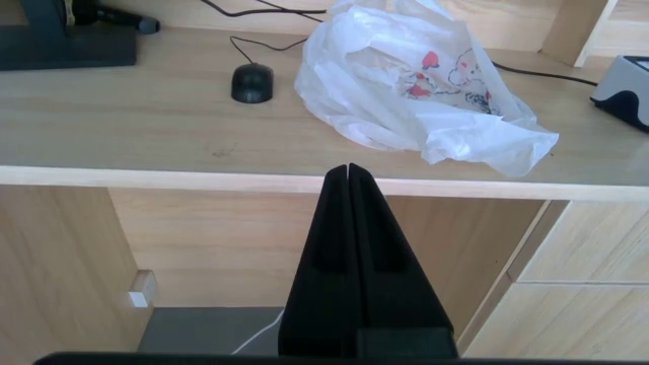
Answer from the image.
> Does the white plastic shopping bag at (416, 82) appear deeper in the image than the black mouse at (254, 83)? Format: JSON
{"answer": true}
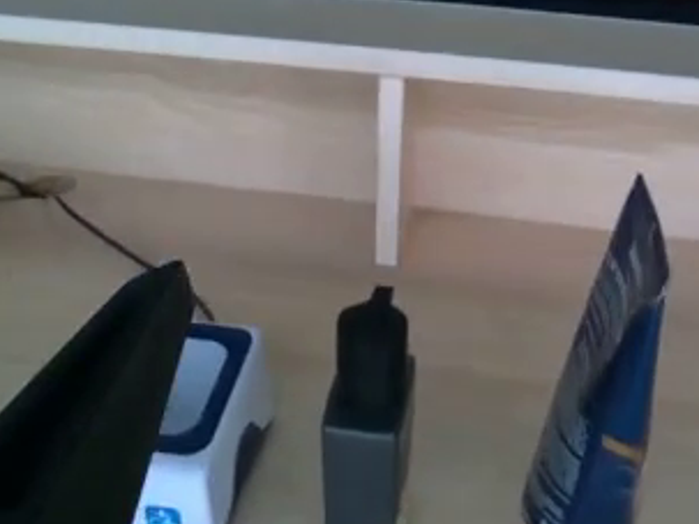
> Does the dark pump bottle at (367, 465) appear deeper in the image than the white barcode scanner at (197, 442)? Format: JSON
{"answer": false}
